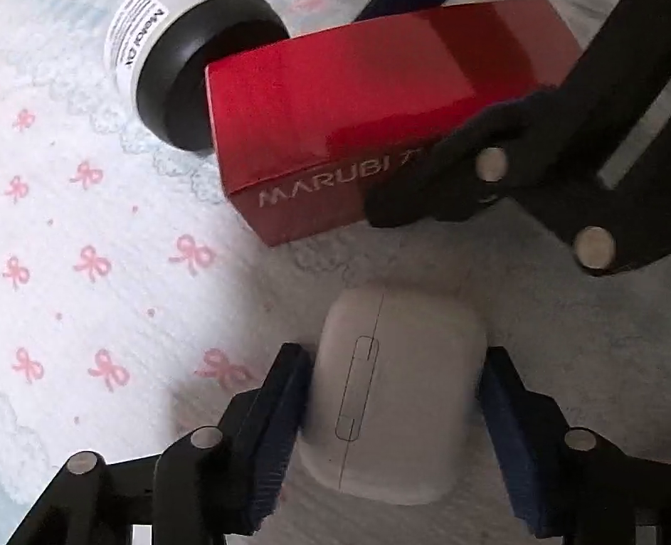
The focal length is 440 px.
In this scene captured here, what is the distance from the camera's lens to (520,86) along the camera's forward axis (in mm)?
88

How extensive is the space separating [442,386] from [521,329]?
3.0 cm

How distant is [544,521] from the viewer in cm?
6.1

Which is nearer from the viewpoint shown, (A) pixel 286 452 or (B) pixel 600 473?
(B) pixel 600 473

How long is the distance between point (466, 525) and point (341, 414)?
0.156 feet

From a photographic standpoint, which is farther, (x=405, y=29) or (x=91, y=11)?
(x=91, y=11)

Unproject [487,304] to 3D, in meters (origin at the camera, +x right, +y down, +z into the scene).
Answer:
(0.042, 0.009, 0.118)

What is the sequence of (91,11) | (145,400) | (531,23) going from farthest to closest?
(91,11) > (145,400) > (531,23)

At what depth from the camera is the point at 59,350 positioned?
0.424 ft

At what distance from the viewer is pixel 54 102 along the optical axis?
160mm

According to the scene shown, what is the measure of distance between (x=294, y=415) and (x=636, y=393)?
98mm

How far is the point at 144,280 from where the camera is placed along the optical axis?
0.132 meters

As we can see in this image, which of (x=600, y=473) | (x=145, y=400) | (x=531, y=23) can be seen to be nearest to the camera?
(x=600, y=473)

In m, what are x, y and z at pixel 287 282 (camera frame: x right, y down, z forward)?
(-0.014, 0.003, 0.127)

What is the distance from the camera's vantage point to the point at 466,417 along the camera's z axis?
103mm

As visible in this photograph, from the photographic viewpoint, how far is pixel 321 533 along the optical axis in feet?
0.348

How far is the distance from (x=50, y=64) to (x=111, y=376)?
160 millimetres

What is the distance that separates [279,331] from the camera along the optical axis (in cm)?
12.3

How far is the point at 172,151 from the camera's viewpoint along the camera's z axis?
0.469 feet

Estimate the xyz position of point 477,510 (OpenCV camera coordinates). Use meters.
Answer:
(0.036, 0.066, 0.103)

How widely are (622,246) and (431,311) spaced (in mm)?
55

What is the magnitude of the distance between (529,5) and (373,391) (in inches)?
4.35
